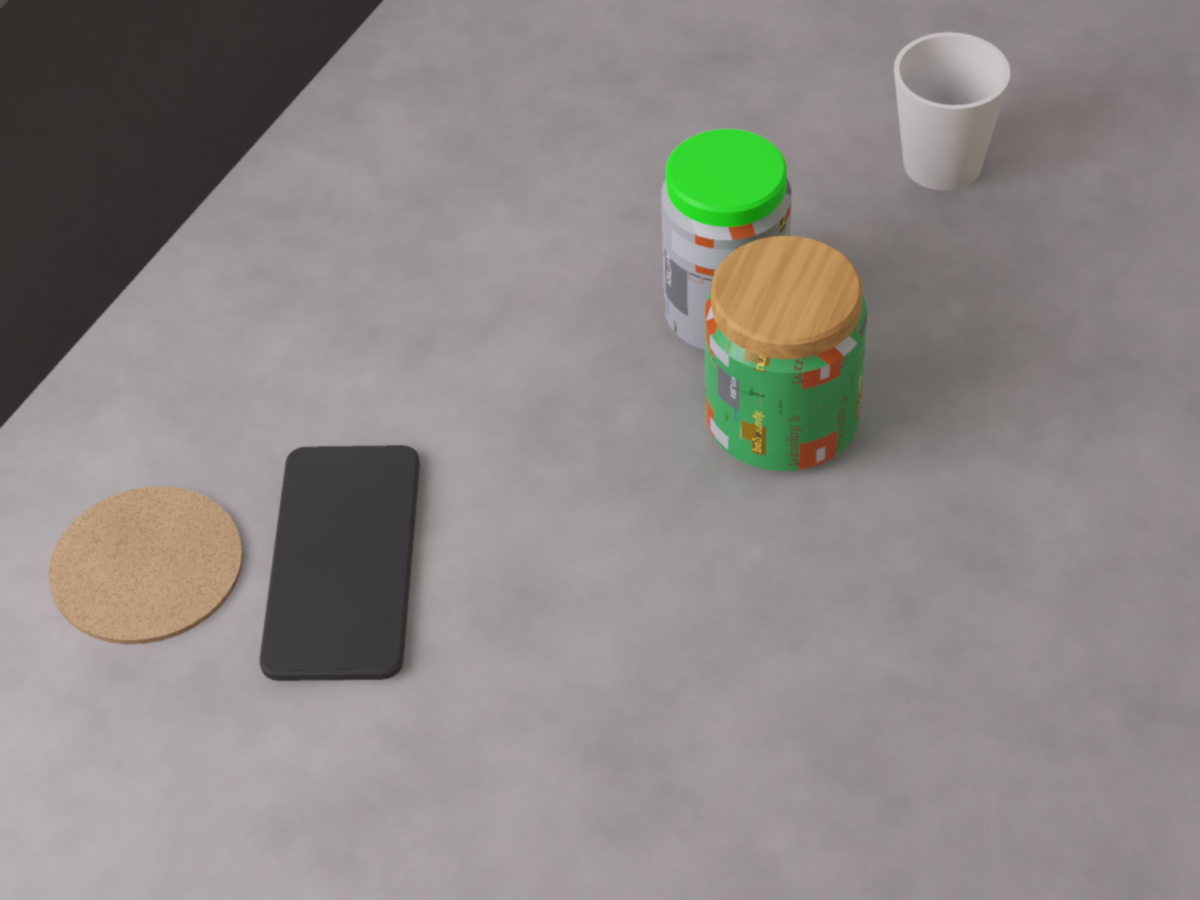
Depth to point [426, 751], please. 1.17 metres.
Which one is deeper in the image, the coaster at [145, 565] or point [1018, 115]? Point [1018, 115].
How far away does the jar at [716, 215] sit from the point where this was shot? 1.24 metres.
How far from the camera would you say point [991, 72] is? 1.39 metres.
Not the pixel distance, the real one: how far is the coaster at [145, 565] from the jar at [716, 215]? 0.36 metres.
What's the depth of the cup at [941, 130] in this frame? 1.36 metres.
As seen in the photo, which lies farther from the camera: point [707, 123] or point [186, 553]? Point [707, 123].
